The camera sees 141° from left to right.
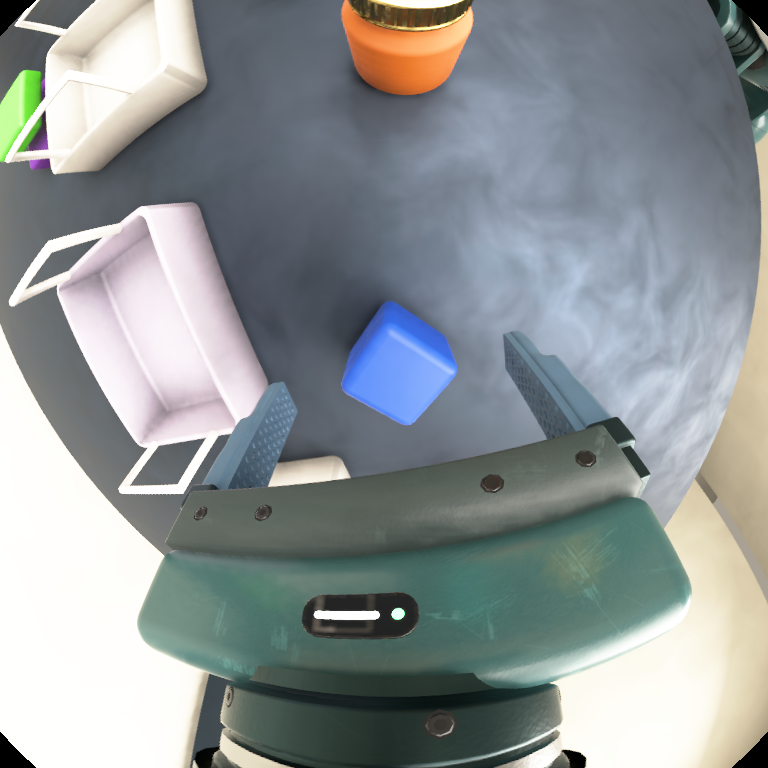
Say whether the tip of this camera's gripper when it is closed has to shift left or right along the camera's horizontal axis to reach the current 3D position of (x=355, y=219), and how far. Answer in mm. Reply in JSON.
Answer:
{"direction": "left", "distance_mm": 22}

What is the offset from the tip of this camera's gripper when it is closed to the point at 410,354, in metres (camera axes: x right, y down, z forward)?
(0.009, -0.010, 0.006)

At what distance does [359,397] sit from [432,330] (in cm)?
6.2

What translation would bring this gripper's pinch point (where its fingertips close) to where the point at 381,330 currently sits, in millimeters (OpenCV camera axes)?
(-6, -22, 2)

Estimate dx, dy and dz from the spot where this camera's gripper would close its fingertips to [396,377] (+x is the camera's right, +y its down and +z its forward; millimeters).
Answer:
(2, 1, 13)

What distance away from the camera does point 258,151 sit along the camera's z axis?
0.470ft

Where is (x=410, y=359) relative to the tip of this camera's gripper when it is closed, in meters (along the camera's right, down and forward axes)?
(0.009, -0.008, 0.008)

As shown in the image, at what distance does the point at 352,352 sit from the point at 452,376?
66mm

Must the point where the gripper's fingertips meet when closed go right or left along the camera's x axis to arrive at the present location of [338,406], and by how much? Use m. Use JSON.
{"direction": "left", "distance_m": 0.040}

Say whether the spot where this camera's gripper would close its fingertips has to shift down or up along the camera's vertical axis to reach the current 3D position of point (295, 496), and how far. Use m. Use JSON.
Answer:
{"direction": "down", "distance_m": 0.030}

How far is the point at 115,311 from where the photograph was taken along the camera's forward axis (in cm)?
18.7

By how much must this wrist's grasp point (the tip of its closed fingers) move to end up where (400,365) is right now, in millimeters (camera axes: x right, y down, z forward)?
(4, -5, 9)

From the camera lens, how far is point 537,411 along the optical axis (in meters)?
0.11

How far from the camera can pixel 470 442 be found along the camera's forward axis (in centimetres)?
25.4

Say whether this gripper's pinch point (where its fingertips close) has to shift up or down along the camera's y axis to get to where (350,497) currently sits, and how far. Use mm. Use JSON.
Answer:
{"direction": "down", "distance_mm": 29}

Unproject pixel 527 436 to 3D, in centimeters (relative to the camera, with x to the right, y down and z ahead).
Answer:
(12.5, 4.6, 25.0)

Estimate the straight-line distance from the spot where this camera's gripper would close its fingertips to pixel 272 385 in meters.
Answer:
0.06

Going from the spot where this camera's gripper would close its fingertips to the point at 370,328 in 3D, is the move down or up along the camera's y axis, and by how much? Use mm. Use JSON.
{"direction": "up", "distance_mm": 28}

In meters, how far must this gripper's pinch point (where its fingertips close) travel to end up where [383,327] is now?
0.02

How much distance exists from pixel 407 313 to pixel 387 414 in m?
0.06
